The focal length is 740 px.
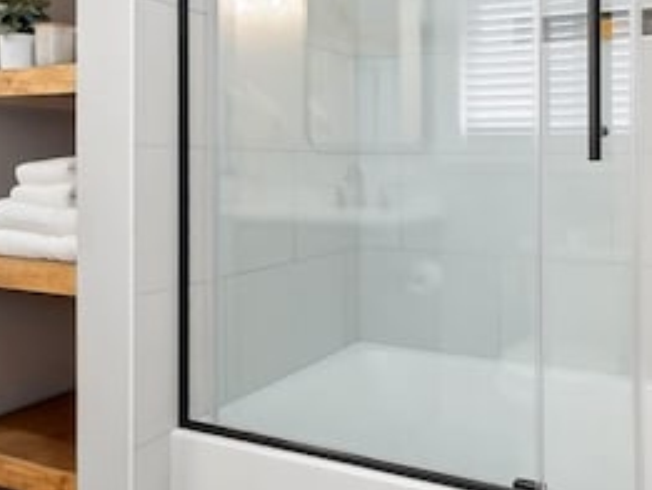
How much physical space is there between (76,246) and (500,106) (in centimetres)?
101

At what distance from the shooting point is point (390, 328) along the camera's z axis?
62.3 inches

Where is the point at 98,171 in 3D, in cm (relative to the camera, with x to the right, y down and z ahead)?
(-47, -16, 156)

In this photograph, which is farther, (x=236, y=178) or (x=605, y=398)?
(x=236, y=178)

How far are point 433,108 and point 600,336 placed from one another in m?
0.52

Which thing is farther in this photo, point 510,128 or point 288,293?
point 288,293

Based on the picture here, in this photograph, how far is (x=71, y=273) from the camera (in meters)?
1.71

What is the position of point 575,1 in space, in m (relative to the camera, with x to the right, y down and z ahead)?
(0.45, -0.44, 1.26)

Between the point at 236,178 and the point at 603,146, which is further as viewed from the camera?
the point at 236,178

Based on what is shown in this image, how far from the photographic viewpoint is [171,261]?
5.39 feet

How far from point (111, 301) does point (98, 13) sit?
599 mm

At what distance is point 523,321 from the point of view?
137 cm

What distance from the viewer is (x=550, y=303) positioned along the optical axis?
52.6 inches

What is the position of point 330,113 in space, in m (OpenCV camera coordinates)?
(0.01, -0.29, 1.60)

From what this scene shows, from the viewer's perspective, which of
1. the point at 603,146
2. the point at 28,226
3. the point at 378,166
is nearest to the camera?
the point at 603,146

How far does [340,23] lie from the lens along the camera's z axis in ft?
5.14

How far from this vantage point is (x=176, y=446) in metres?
1.68

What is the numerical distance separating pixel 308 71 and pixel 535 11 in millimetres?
532

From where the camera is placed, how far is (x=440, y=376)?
4.94ft

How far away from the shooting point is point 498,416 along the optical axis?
55.8 inches

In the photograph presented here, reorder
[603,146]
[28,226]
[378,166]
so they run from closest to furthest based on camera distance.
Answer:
[603,146] < [378,166] < [28,226]

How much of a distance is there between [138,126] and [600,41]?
0.91m

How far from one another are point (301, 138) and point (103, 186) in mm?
434
